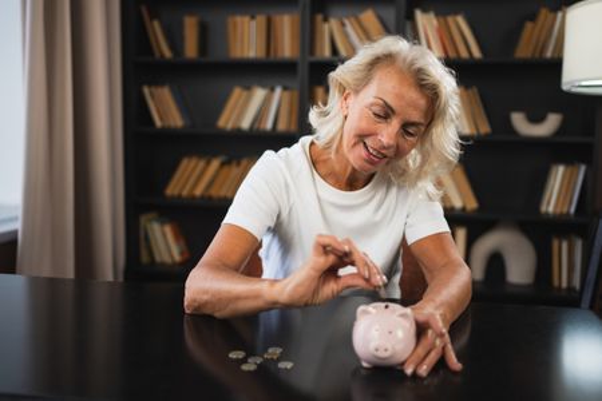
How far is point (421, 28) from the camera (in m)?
3.30
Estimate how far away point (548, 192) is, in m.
3.36
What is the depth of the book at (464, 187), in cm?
342.2
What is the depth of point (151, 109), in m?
3.68
